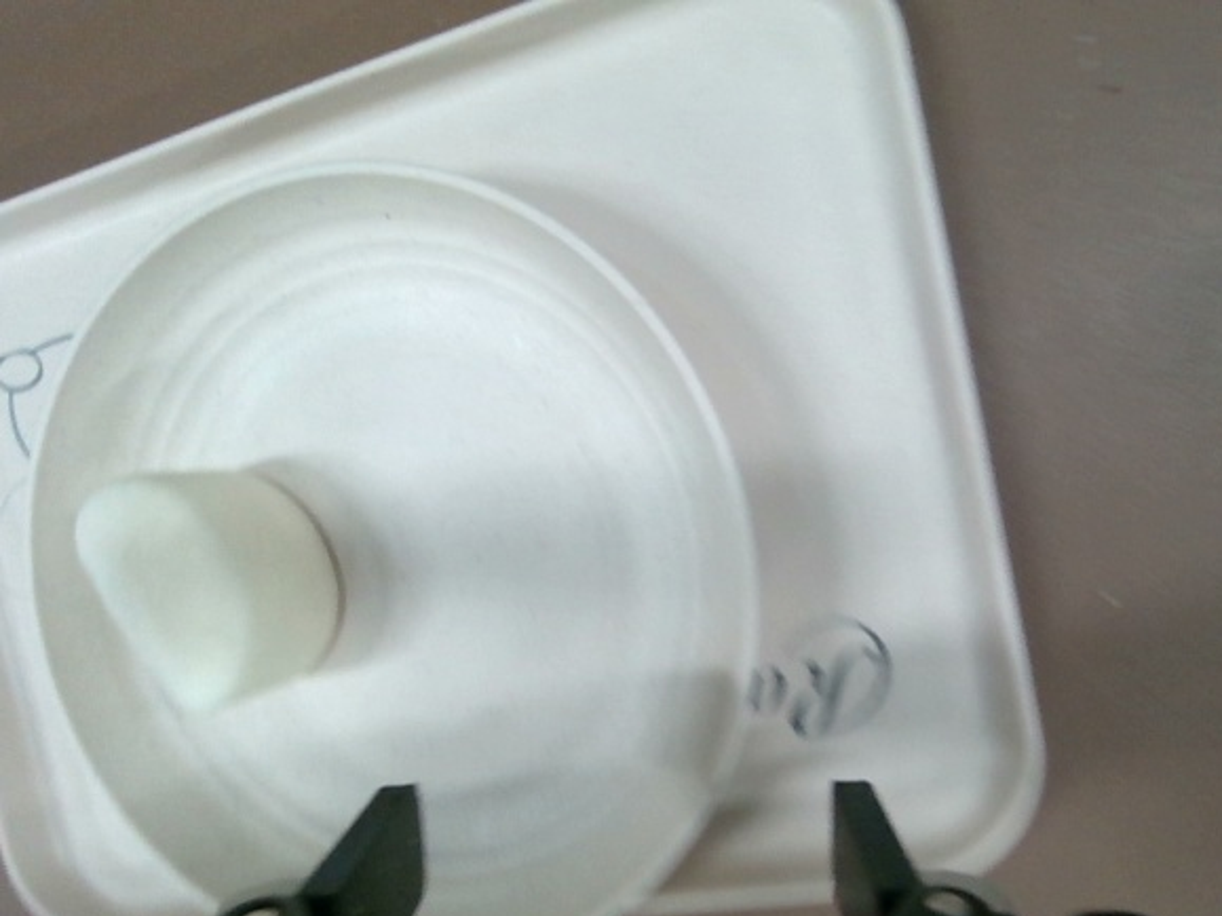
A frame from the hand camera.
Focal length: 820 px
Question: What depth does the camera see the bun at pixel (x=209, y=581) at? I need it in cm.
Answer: 20.1 centimeters

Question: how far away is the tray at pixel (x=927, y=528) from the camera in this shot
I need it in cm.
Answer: 19.0 centimeters

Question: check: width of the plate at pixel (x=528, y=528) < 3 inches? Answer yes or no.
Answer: No

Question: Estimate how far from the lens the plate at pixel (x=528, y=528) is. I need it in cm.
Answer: 21.2 centimeters

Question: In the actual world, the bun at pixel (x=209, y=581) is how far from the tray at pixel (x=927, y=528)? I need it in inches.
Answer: 6.9 inches

